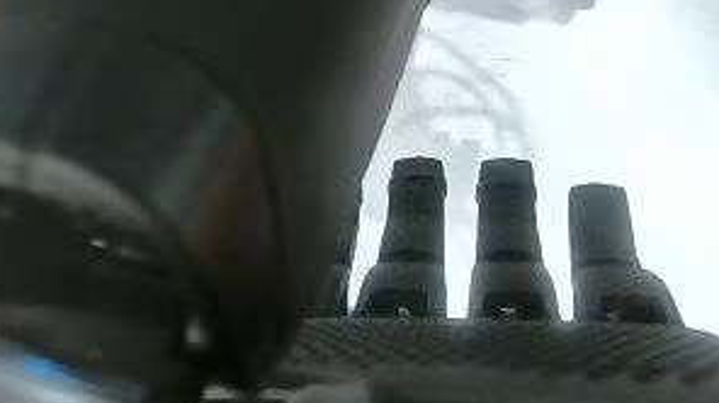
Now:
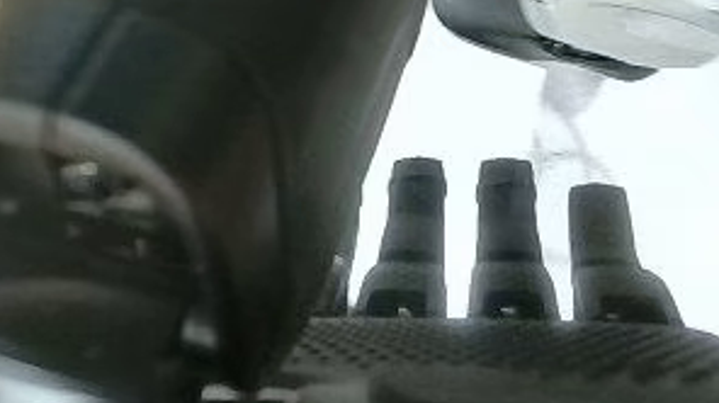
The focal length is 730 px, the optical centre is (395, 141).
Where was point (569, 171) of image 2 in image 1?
[517, 79]
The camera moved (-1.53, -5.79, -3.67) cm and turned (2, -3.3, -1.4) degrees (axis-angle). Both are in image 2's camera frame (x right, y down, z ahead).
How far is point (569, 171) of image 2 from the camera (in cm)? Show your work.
In image 1: (517, 79)
Lens distortion: small
Without the rotation = (517, 79) rotated by (-2, 3.3, 1.4) degrees = (562, 108)
Disparity in y = 108 - 171 = -63 px
Pixels from centre = 108 - 141 = -33 px
Depth = (focal length * move down - pixels from centre * move ahead) / disparity = (730 * (-5.79) - (-33) * (-3.67)) / (-63) = (-4226.7 - 121.11) / (-63) = -4347.81 / (-63) = 69.0 cm
